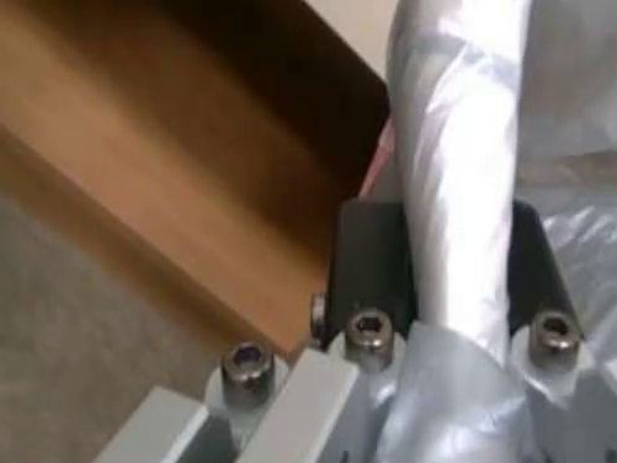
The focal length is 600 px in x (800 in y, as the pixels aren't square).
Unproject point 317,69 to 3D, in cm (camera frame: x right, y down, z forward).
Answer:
(1.2, -14.5, 71.2)

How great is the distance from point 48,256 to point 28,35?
13.7 centimetres

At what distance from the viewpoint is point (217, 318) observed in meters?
0.520

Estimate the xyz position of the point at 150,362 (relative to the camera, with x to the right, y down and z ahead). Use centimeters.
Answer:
(-12.9, 8.1, 52.3)

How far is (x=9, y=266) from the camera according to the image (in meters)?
0.490

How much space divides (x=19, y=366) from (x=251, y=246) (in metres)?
0.190

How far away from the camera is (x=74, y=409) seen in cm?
47.6

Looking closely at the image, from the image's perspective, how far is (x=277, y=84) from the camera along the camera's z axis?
0.667 m

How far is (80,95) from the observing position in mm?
515

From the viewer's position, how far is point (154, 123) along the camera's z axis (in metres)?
0.546

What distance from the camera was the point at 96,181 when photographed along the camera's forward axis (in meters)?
0.489

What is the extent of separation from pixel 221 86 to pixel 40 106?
0.584ft

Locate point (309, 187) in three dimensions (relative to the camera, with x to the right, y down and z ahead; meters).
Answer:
(0.003, -0.034, 0.628)

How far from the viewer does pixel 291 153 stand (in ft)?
2.084

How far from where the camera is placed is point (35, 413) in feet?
1.509

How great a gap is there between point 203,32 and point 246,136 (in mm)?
100
